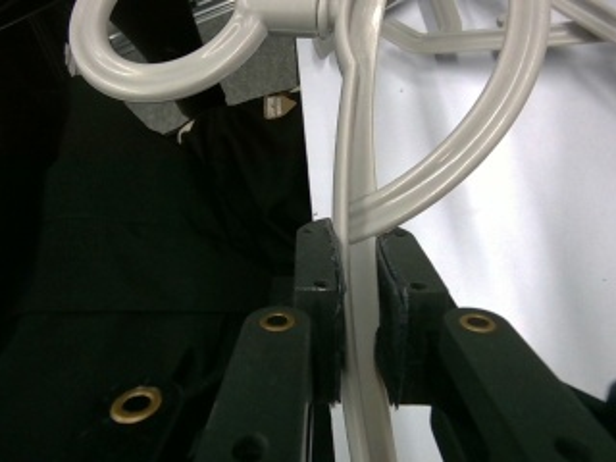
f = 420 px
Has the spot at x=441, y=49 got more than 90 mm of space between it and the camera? Yes
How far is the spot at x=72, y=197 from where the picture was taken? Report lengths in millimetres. ~264 mm
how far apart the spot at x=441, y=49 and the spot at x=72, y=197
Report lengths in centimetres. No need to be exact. ~23 cm
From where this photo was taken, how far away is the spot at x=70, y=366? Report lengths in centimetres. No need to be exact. ~23 cm
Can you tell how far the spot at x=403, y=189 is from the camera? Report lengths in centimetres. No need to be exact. ~9 cm
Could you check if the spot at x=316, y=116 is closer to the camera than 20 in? Yes
